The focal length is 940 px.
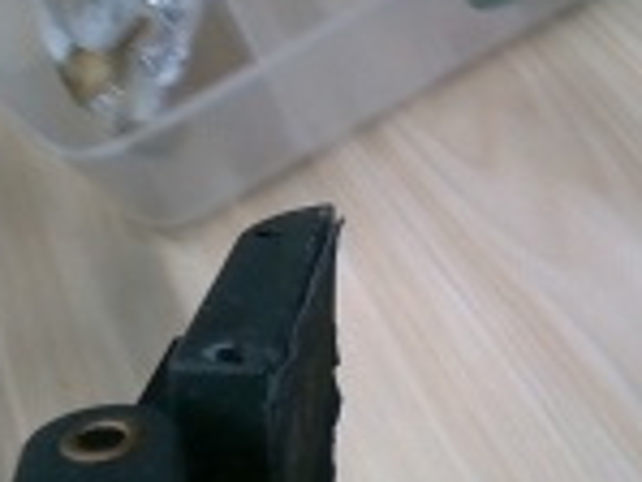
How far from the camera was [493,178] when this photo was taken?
0.886ft

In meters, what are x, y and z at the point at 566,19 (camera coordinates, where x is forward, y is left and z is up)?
(0.295, -0.080, 0.072)

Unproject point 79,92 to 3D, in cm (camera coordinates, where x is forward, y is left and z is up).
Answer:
(26.6, 6.6, 4.1)

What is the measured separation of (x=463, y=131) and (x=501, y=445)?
10.2 centimetres

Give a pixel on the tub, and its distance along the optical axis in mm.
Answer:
[368, 19], 254 mm

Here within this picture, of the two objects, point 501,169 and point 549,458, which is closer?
point 549,458

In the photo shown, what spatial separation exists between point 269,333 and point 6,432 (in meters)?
0.23

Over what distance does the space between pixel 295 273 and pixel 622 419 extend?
157mm

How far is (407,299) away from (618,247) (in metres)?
0.06

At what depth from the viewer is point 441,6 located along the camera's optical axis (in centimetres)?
26.3

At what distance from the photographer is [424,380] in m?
0.24

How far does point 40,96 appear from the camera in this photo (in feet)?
0.95

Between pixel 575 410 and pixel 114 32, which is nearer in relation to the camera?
pixel 575 410

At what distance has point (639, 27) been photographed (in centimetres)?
28.2

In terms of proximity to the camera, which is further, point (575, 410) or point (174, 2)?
point (174, 2)

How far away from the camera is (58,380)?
28.6cm

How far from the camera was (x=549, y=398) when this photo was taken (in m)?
0.23

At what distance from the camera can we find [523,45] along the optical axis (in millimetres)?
295
